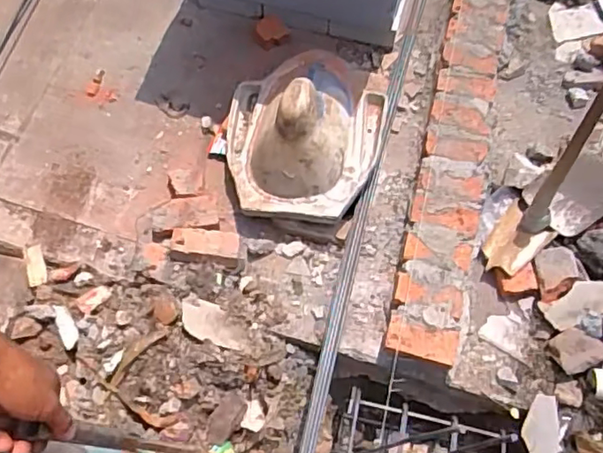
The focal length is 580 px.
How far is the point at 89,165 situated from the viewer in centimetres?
152.5

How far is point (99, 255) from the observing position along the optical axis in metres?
1.427

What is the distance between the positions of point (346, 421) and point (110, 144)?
94.1 centimetres

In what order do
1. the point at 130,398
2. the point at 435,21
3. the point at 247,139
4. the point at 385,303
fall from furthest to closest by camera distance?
the point at 435,21, the point at 247,139, the point at 385,303, the point at 130,398

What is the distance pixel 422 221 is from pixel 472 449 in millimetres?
556

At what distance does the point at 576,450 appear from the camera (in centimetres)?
121.0

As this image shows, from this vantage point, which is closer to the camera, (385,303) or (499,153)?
(385,303)

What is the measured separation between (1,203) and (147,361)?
0.597 meters

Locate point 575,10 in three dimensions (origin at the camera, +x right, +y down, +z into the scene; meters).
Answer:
(0.830, -0.655, 1.771)

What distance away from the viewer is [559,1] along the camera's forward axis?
70.72 inches

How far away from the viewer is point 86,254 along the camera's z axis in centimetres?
142.8

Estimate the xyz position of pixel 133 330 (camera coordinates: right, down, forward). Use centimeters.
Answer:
(-36.4, 22.5, 126.4)

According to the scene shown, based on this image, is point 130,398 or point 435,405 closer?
point 130,398

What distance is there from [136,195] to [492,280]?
0.911 m

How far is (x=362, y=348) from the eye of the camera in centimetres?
133.8

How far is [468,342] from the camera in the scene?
1.341 metres

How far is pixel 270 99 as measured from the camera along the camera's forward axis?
1.556 metres

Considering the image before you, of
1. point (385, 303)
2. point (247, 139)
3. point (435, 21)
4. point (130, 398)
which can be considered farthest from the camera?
point (435, 21)

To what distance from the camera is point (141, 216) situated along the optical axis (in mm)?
1447

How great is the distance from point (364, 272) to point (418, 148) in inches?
14.41

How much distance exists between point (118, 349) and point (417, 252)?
706mm

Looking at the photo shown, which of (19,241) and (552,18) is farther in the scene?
(552,18)

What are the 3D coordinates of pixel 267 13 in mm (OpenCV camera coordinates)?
(-98, -615, 1689)
